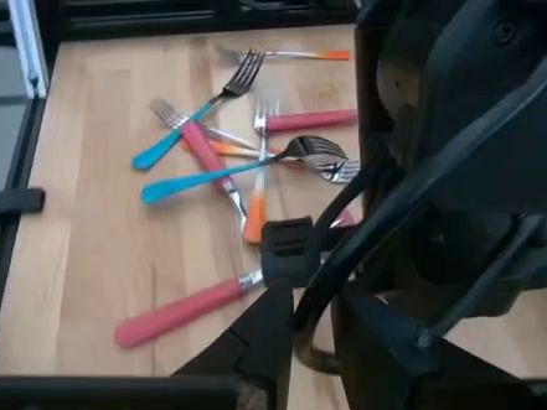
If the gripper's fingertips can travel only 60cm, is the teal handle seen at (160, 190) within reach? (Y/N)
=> Y
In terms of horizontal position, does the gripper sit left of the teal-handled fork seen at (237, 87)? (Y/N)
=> N
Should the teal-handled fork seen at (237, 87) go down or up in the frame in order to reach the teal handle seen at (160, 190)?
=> down
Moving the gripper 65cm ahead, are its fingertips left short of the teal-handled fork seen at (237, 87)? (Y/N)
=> N
